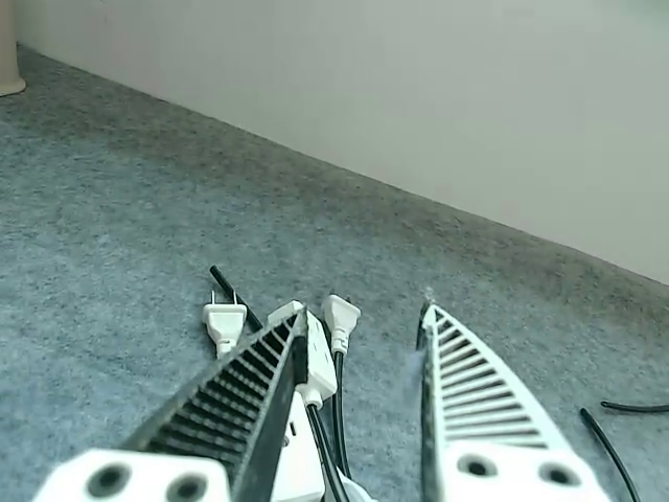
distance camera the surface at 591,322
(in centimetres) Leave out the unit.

36.8

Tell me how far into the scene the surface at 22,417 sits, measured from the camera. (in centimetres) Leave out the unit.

19.1

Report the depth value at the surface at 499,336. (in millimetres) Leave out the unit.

322

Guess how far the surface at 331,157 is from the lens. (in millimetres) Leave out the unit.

459

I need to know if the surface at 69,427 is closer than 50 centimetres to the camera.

Yes.

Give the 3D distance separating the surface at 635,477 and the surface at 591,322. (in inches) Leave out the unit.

5.3

